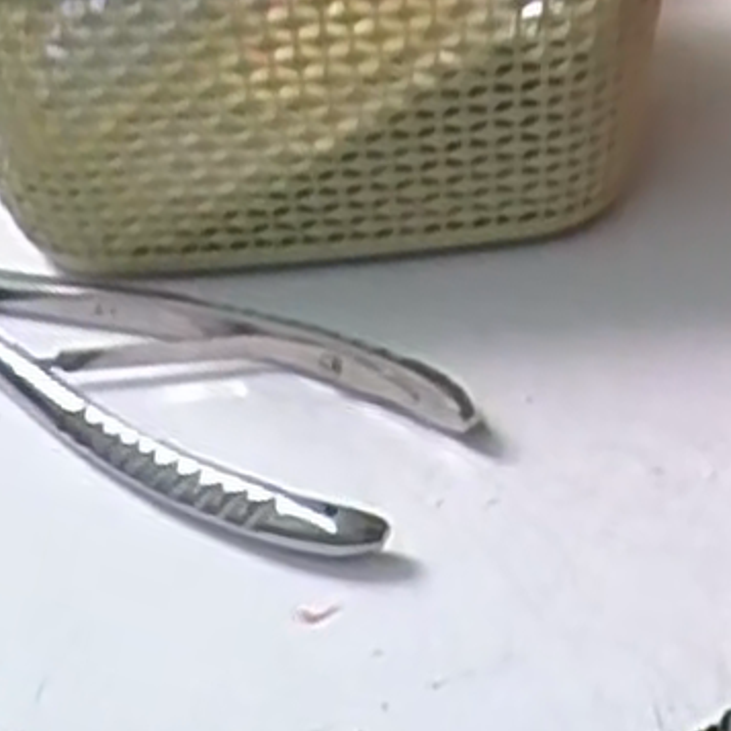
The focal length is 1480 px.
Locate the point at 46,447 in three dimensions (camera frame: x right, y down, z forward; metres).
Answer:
(-0.068, 0.017, 0.318)

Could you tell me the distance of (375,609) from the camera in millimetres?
279

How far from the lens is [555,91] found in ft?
1.029

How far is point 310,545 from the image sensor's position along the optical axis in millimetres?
286

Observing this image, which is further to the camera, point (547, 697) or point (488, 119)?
point (488, 119)

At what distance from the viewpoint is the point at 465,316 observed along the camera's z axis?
13.13 inches

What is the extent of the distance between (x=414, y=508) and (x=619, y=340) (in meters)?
0.065

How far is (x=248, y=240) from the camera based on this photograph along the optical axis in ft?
1.111

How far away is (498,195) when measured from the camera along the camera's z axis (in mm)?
334

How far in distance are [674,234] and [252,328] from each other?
0.331 feet

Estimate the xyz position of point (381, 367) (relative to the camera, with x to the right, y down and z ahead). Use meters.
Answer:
(0.004, 0.000, 0.314)

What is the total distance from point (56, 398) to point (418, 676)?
10.3cm

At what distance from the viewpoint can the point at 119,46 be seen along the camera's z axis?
300 millimetres

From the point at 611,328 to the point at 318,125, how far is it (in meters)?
0.079

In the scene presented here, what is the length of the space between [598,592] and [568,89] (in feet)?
0.356

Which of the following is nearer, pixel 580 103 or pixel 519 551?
pixel 519 551

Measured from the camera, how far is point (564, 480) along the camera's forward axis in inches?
11.74

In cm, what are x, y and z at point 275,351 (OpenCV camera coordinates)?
(-2.0, -0.3, 32.6)

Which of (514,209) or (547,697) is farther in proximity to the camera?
(514,209)

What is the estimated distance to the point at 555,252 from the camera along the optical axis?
13.67 inches

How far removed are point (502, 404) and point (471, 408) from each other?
0.016m
